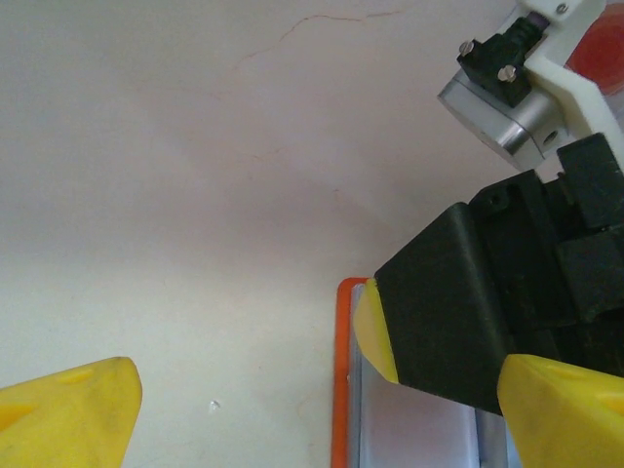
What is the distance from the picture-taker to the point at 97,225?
0.20 meters

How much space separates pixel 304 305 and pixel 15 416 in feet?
0.46

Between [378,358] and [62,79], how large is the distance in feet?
0.79

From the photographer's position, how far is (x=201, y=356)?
0.618ft

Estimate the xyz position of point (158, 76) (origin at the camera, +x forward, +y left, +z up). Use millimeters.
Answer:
(236, 95, 97)

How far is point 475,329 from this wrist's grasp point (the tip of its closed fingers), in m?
0.04

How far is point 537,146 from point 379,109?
0.410ft

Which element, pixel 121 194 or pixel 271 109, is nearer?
pixel 121 194

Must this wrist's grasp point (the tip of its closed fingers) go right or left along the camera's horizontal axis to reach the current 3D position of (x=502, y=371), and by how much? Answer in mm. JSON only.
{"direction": "right", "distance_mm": 45}

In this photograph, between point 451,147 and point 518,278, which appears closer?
point 518,278

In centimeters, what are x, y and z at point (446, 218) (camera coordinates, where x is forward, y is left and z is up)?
(11.4, -4.0, 0.4)

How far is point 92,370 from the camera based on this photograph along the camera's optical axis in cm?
8.2

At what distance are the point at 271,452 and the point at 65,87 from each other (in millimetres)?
235

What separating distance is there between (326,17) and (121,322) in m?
0.23

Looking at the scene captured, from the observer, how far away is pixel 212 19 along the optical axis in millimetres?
253

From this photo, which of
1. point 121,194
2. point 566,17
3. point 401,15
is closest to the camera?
point 566,17

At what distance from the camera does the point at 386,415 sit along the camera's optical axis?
18.5cm

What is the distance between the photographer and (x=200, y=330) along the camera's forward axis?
192 mm

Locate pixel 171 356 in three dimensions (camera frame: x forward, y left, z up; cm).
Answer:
(18.7, 6.9, -6.0)

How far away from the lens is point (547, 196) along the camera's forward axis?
0.10m

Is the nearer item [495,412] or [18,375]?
[495,412]

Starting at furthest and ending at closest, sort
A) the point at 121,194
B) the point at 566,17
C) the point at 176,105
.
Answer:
1. the point at 176,105
2. the point at 121,194
3. the point at 566,17

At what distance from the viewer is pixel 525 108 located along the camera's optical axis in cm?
12.9

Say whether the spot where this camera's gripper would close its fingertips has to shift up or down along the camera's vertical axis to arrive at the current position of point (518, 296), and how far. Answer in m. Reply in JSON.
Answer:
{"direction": "up", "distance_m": 0.018}

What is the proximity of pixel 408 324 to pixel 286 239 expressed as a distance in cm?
10.3

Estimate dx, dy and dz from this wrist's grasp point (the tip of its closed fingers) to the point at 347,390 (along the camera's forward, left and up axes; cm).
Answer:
(9.5, -1.6, -4.3)

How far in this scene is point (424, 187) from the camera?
0.753ft
